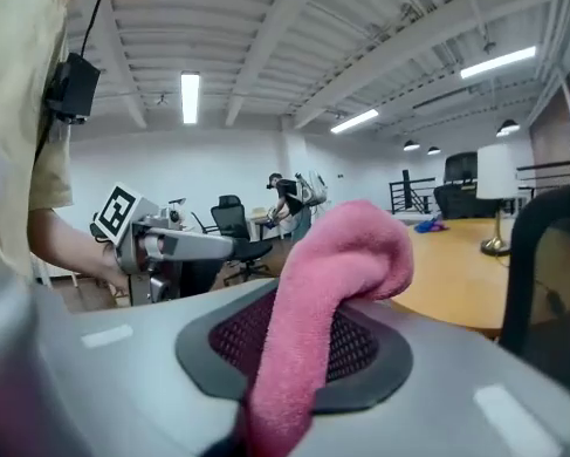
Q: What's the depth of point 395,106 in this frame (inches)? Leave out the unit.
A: 119.6
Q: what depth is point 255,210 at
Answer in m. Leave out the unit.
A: 3.713
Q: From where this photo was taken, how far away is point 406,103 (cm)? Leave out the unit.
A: 280.2
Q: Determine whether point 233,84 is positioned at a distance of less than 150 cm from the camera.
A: no
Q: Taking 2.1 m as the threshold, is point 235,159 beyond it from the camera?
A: yes
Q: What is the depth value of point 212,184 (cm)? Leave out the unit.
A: 335.9
